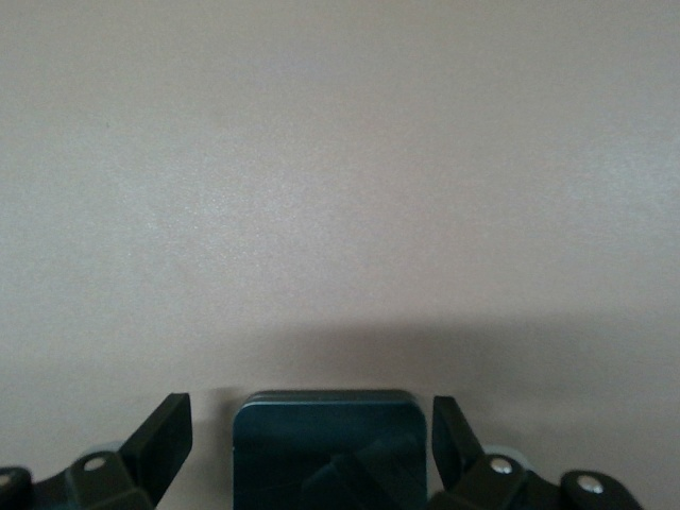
To get my fingers lined up with the black phone at x=330, y=445, which way and how far do I move sideways in centimeters? Just the number. Use signs: + is right.
Answer:
+0.6
I'd like to know the vertical offset, gripper frame, from my fingers' line to the black phone at x=330, y=445. Use centimeters. Just the number. Use signs: + is down.
Answer:
+0.9
